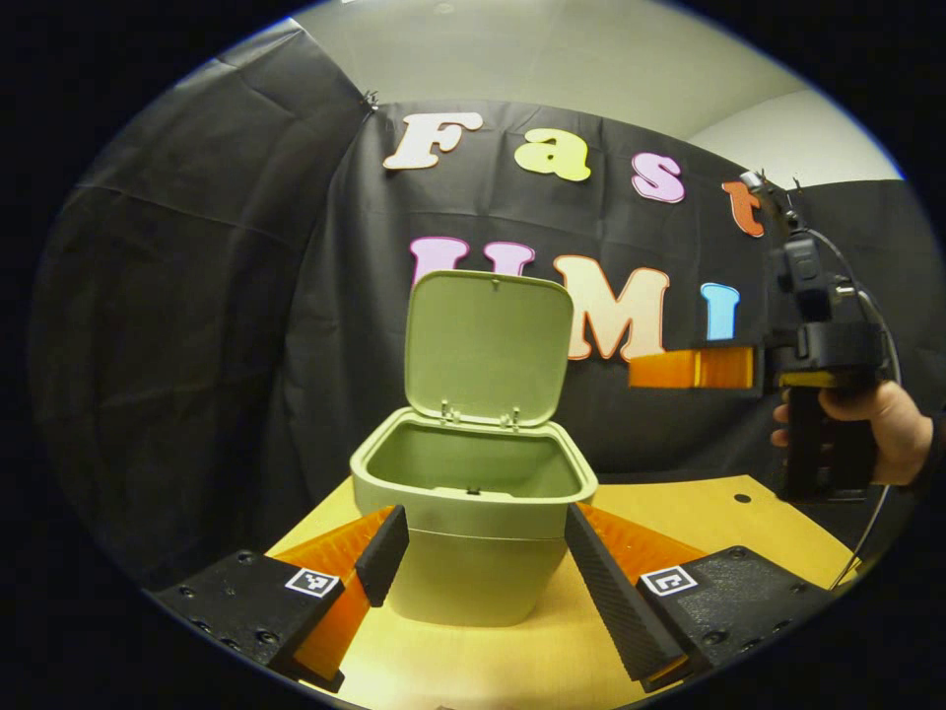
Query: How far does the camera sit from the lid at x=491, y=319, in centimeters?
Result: The depth is 33.4 cm.
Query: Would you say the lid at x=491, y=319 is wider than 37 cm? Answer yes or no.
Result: no
